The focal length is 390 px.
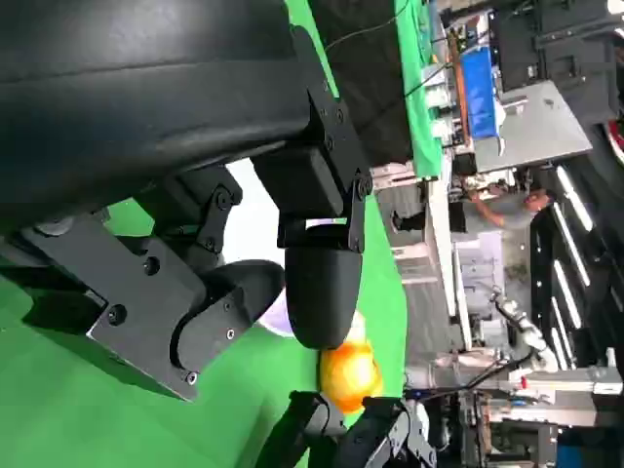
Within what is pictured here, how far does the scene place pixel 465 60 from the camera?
107.5 centimetres

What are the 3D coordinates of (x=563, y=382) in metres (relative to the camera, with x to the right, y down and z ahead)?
(1.458, 0.877, 2.253)

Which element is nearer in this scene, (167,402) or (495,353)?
(167,402)

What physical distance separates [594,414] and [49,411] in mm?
5741

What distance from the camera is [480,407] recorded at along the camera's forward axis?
2.911 meters

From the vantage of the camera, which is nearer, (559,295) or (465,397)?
(465,397)

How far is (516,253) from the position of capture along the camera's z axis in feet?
17.285

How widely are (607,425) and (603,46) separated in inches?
168.32

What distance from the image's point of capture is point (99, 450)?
0.158 meters

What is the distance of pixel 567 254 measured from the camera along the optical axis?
493.0 centimetres

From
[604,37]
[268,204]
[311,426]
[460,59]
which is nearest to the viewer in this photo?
[311,426]

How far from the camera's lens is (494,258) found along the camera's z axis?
523.2 centimetres

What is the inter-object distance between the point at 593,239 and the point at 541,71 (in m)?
3.445

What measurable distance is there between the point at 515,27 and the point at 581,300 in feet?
13.081

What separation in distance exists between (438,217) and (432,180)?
28.1 cm

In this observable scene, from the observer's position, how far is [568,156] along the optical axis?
1273 millimetres

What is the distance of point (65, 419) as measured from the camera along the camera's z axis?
14.8 centimetres

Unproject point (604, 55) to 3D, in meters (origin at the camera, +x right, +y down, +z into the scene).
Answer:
(1.628, -1.027, 2.148)

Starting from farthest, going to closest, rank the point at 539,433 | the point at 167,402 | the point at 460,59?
the point at 539,433 → the point at 460,59 → the point at 167,402

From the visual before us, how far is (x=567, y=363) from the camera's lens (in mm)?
4908

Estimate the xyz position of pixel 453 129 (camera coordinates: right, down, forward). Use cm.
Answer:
(39.9, -31.2, 111.8)

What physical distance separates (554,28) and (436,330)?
10.201 ft
